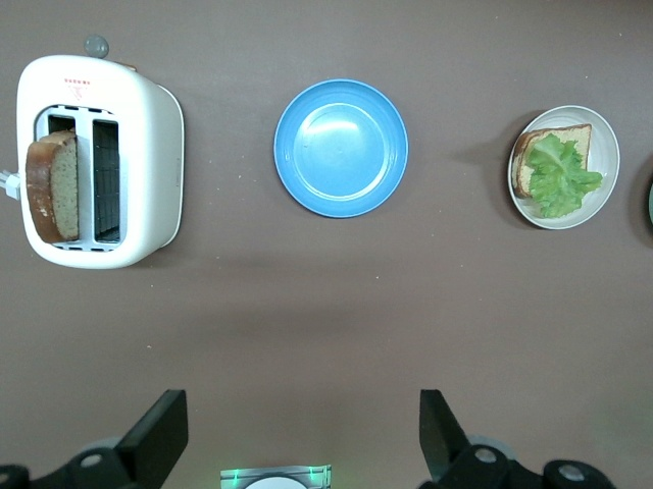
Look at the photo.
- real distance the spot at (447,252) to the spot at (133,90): 19.9 inches
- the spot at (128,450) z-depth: 4.5 inches
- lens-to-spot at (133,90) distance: 15.9 inches
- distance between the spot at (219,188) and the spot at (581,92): 23.6 inches
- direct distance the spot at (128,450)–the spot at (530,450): 34.4 inches
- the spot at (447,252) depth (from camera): 26.1 inches
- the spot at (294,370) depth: 26.3 inches
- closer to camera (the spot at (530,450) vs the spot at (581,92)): The spot at (581,92)
